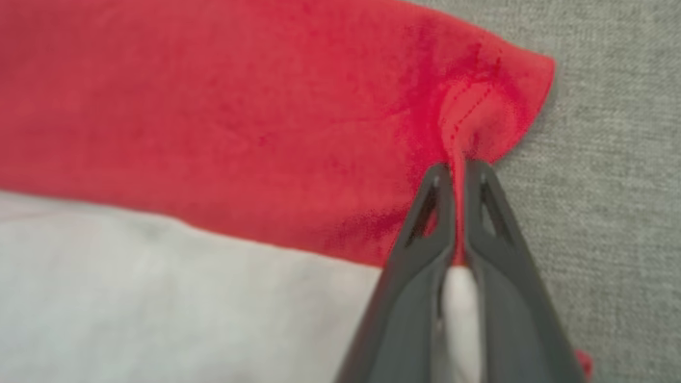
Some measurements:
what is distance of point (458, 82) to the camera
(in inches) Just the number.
4.1

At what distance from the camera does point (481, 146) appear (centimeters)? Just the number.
10.1

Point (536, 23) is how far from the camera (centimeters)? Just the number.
10.7

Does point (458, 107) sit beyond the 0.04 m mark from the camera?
Yes.

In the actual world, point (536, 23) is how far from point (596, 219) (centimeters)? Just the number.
5.0

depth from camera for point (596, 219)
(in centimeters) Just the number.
9.2

